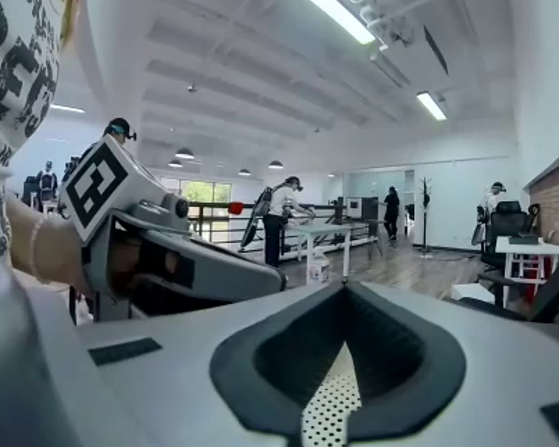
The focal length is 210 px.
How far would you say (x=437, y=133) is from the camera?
3.708m

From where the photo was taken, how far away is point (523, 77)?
88.1 centimetres

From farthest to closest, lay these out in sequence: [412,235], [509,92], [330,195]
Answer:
[330,195]
[412,235]
[509,92]

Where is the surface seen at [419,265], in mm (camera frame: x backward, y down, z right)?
(-3249, 878, 2438)

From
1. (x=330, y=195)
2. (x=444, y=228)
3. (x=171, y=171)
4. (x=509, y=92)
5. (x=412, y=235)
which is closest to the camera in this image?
(x=509, y=92)

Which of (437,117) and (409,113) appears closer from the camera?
(437,117)

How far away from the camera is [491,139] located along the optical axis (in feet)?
8.749

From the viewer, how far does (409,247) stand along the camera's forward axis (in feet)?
15.243

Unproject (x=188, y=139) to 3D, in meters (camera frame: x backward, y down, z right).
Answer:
(-6.521, -2.554, -3.051)

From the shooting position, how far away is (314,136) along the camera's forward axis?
6460mm

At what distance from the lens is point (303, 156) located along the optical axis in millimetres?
6554

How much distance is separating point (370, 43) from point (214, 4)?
208.7cm

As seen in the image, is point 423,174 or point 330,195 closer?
point 423,174

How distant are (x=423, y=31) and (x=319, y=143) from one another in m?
5.243

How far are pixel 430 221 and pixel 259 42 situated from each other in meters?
5.101

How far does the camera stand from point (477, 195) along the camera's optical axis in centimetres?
313.4

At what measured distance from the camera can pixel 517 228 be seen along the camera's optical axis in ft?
5.436

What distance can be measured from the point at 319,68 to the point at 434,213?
4131mm

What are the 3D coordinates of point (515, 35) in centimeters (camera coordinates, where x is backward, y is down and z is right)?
(-67.4, -191.5, 232.2)

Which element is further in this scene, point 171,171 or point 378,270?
point 171,171

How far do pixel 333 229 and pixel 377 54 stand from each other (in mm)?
2305

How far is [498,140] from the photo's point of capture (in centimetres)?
254.1

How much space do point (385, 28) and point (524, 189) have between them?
4124mm
